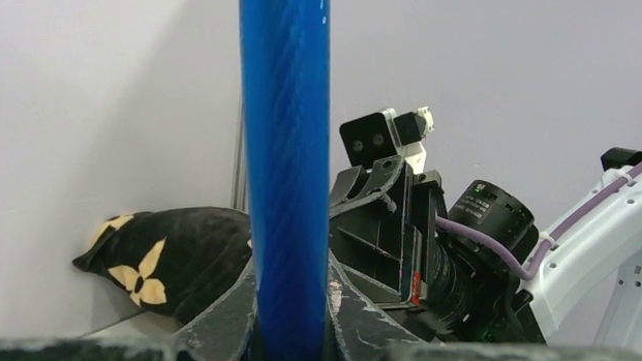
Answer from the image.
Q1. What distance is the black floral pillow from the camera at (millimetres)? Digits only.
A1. 742

